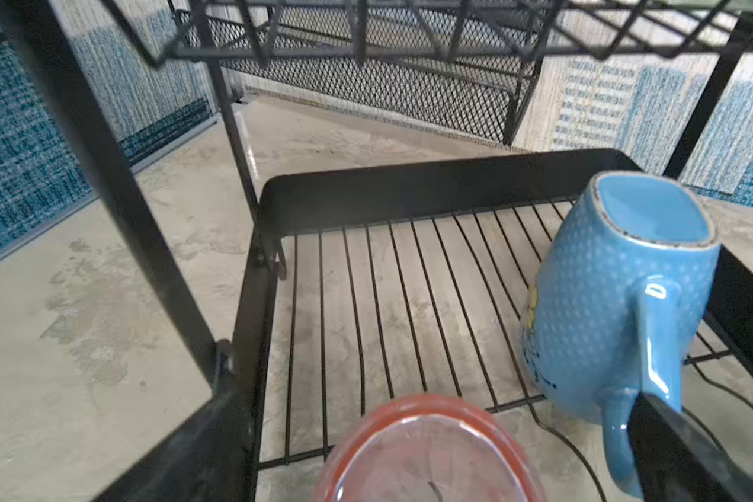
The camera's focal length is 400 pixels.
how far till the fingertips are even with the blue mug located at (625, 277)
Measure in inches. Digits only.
2.9

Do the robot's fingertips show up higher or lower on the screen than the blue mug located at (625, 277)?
lower

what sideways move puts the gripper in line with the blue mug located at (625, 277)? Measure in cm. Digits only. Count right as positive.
+7.8

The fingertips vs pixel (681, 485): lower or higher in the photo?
higher

